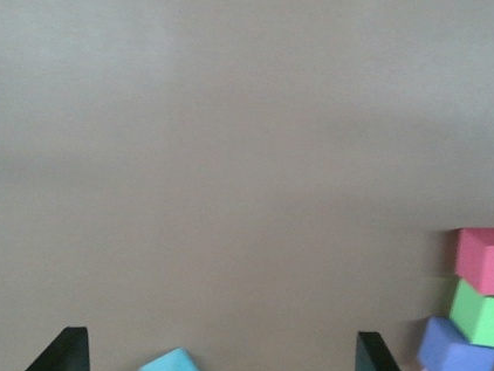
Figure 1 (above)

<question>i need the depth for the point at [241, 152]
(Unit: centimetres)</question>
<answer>Estimated at 52.9 centimetres.</answer>
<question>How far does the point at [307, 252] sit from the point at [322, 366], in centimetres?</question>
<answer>It's about 16.3 centimetres.</answer>
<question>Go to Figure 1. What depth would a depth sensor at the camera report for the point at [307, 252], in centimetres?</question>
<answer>The camera is 55.8 centimetres from the point at [307, 252].</answer>
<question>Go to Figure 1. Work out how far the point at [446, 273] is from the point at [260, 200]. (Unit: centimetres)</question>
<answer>I'd say 25.1 centimetres.</answer>
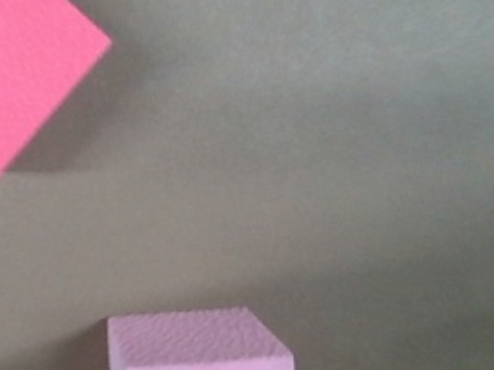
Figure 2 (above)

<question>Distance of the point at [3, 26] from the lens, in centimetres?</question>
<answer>The camera is 20.7 centimetres from the point at [3, 26].</answer>
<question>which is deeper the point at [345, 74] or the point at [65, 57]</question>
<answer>The point at [345, 74] is deeper.</answer>
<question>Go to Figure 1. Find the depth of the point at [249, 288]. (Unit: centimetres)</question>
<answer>Maybe 57.0 centimetres.</answer>
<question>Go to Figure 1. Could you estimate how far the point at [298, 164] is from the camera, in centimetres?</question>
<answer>The depth is 53.2 centimetres.</answer>
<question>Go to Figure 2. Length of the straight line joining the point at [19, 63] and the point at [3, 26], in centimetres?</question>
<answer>~1.2 centimetres</answer>
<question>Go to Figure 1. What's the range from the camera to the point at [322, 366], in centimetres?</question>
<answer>Its depth is about 59.5 centimetres.</answer>
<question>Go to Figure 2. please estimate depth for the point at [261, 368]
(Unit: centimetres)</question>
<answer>Approximately 23.2 centimetres.</answer>
